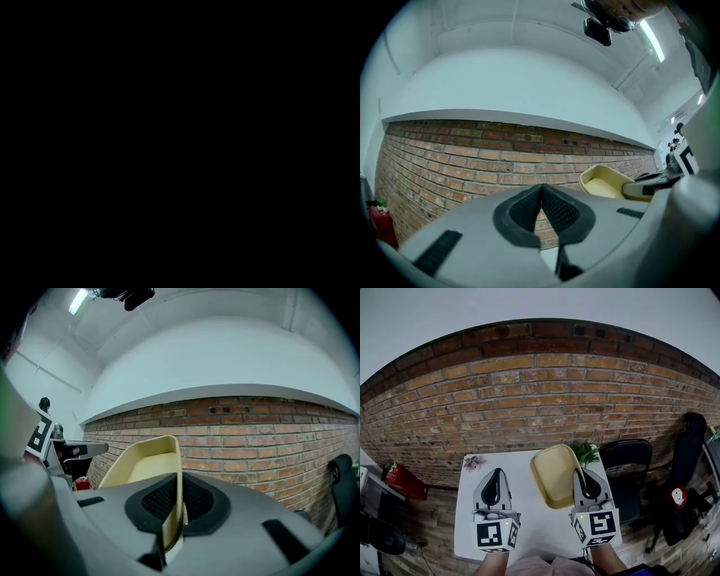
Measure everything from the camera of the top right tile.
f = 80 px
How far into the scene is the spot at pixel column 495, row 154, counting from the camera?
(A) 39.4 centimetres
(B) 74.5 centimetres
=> A
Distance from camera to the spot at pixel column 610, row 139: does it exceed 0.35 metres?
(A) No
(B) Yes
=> B
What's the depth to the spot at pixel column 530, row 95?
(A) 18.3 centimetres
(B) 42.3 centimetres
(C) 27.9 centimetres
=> B
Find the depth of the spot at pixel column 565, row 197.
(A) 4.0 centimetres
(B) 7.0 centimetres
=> B
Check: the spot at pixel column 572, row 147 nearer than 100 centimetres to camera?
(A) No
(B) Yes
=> B
